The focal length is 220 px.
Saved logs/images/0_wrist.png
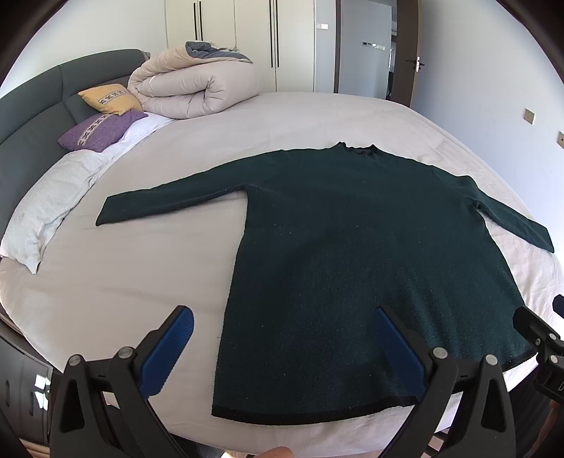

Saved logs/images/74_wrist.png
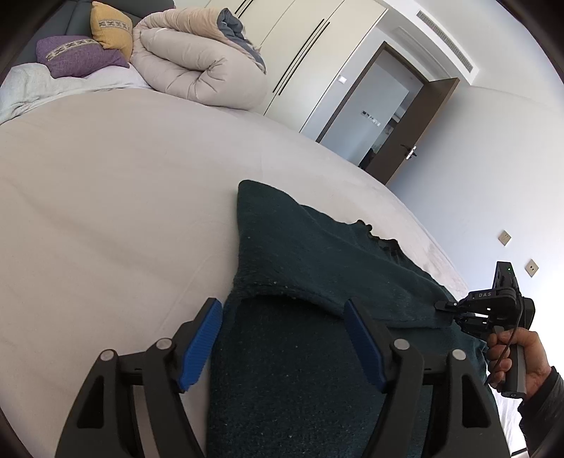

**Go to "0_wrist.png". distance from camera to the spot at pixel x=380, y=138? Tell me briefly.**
Roughly 55.8 cm from the viewpoint.

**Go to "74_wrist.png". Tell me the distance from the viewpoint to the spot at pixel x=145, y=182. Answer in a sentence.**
It's 17.9 cm away.

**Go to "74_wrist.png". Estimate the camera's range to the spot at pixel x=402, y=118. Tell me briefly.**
About 197.7 cm from the camera.

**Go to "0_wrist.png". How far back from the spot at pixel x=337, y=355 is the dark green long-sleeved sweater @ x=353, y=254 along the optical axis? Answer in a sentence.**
Depth difference is 8.3 cm.

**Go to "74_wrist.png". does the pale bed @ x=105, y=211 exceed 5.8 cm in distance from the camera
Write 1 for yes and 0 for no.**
1

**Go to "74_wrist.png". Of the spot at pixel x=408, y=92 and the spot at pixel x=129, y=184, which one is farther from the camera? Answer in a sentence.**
The spot at pixel x=408, y=92 is more distant.

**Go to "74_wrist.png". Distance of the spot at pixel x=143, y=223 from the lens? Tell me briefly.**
Somewhere near 14.3 cm.

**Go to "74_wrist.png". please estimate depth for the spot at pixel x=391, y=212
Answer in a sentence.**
The depth is 66.8 cm.

